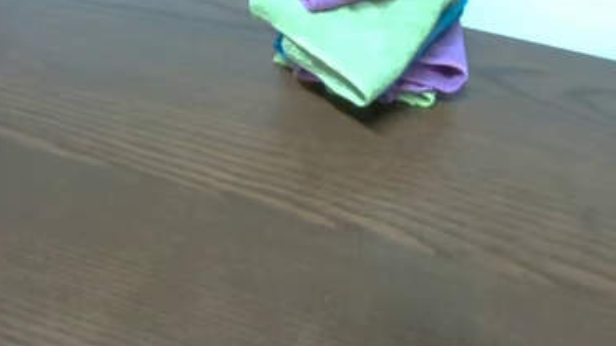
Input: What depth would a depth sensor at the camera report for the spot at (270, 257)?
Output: About 314 mm
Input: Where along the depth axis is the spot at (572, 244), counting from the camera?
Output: About 326 mm
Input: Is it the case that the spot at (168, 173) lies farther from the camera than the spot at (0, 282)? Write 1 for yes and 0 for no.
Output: 1
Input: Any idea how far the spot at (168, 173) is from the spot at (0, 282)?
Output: About 115 mm
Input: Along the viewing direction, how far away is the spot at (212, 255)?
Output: About 315 mm
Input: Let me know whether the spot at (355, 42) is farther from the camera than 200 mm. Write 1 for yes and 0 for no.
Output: 1
